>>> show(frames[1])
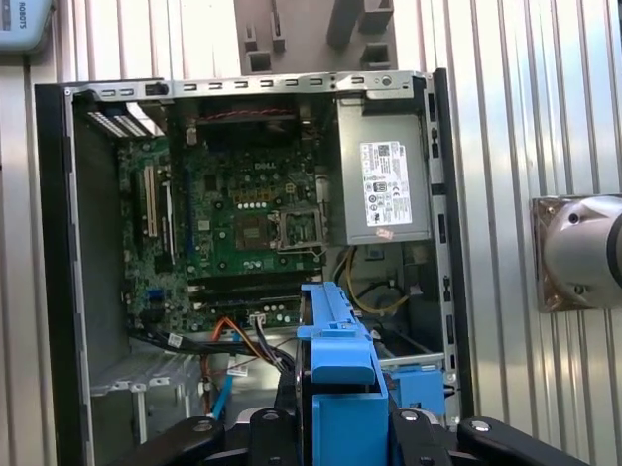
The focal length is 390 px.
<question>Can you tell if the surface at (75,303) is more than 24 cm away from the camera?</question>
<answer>Yes.</answer>
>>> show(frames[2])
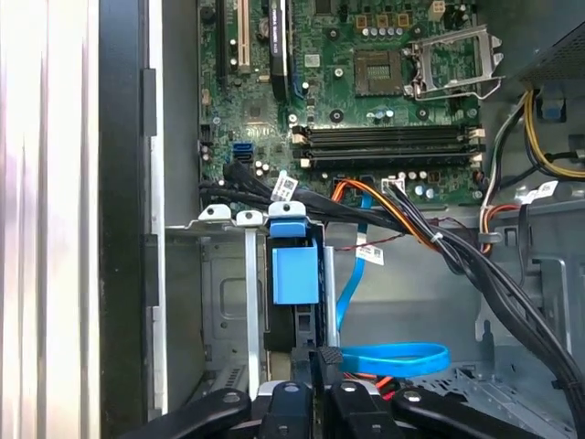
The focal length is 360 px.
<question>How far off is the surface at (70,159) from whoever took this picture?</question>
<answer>Approx. 33.7 cm.</answer>
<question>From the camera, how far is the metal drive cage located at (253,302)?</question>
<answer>Approx. 17.3 cm.</answer>
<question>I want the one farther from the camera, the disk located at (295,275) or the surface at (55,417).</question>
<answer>The surface at (55,417).</answer>
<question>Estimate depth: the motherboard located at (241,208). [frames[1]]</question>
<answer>Approx. 49.3 cm.</answer>
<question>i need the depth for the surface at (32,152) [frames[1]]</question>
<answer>Approx. 49.3 cm.</answer>
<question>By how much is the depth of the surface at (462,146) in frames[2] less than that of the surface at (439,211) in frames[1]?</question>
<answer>5.5 cm.</answer>
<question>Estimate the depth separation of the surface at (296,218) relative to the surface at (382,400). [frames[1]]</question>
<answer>Approx. 38.5 cm.</answer>
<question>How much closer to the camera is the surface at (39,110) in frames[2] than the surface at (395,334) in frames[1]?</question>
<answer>11.9 cm.</answer>
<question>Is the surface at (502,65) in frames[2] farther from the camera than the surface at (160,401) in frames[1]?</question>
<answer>No.</answer>
